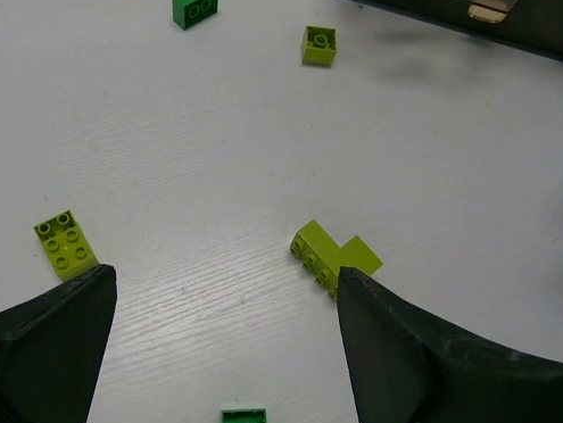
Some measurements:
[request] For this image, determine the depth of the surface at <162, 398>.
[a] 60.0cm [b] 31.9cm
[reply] b
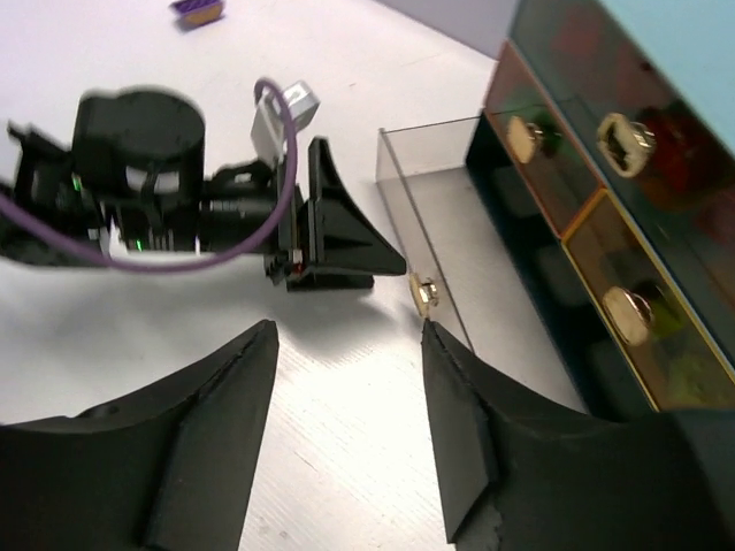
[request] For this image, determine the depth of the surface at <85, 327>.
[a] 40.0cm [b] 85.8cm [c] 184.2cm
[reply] a
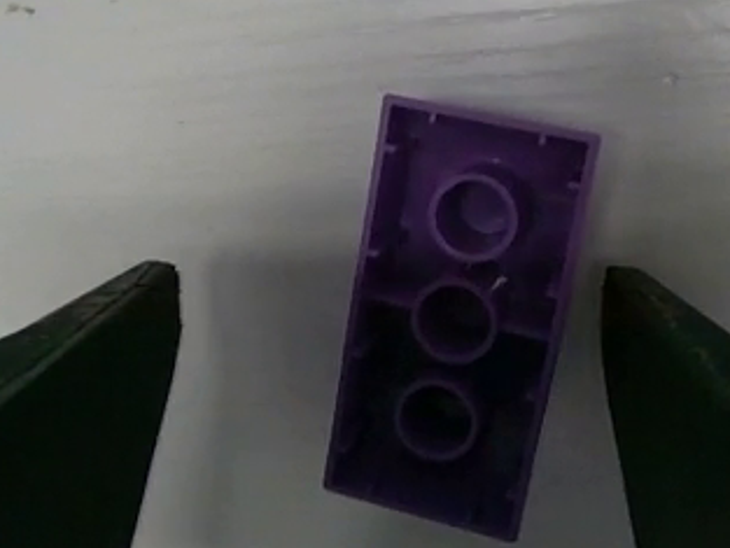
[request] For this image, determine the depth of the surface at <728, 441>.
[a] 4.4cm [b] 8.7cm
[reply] b
